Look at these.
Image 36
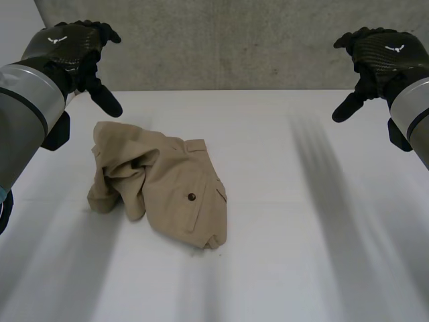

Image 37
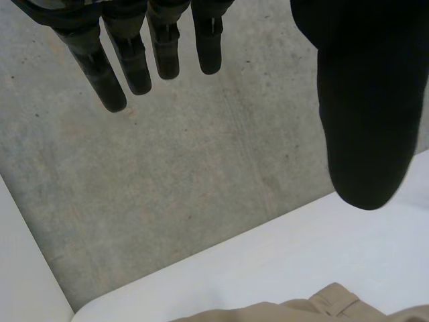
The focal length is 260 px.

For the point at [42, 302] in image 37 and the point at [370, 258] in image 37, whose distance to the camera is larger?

The point at [42, 302] in image 37, by depth.

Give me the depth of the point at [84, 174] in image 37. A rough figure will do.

That's 25in.

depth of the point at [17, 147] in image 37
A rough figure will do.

About 24in.

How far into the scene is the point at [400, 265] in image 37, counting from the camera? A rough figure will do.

It's 17in away.

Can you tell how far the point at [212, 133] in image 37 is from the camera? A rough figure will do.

The camera is 27in from the point at [212, 133] in image 37.

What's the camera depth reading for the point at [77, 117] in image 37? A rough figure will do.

About 24in.

